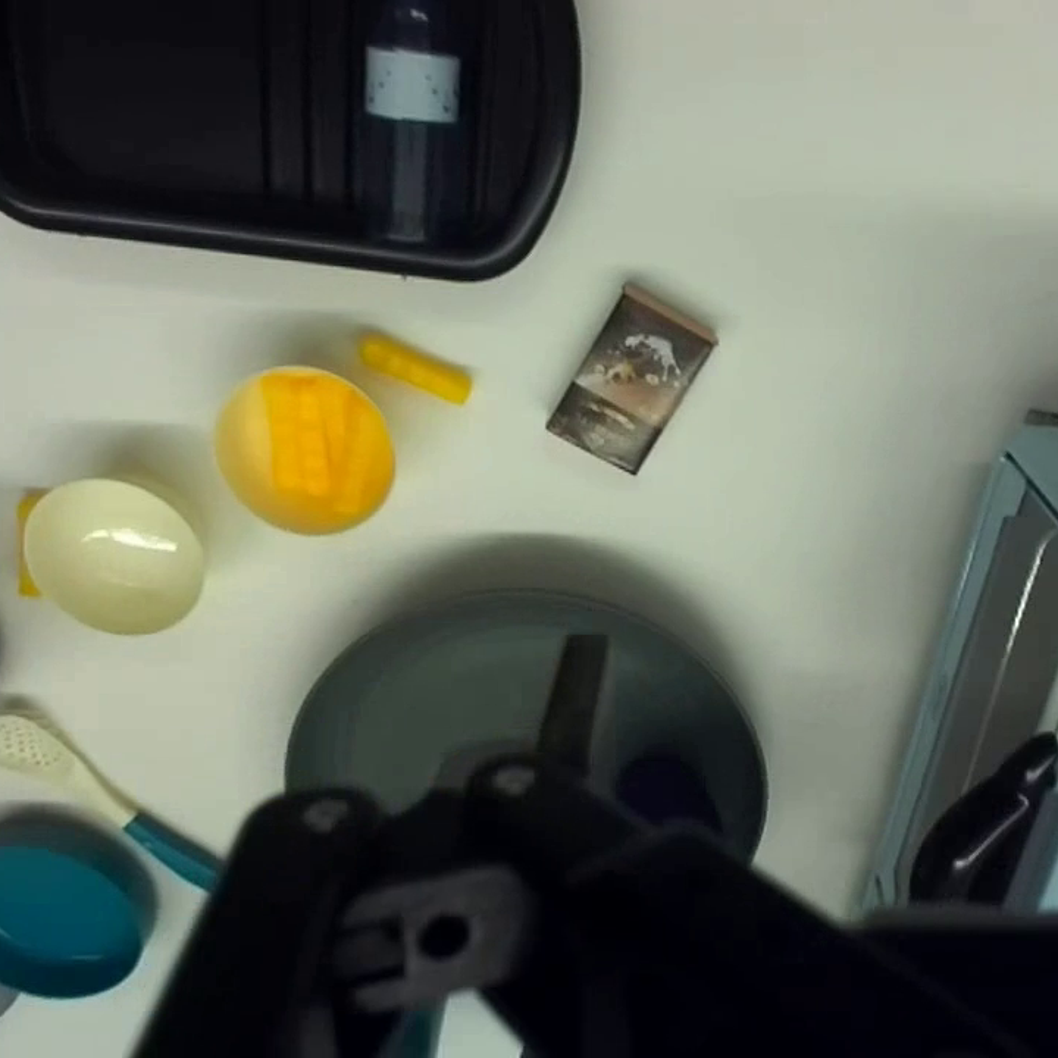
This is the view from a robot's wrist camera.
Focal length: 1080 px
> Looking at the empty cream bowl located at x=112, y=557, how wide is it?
8.4 centimeters
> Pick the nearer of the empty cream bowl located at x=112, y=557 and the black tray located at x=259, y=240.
the black tray
